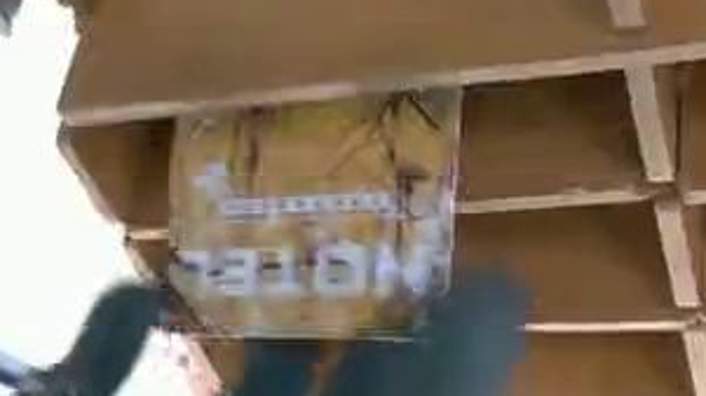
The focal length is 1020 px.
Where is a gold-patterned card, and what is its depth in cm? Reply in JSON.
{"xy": [310, 186], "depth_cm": 15.4}
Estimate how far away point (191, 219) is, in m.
0.162
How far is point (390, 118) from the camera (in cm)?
15.0
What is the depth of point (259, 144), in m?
0.159
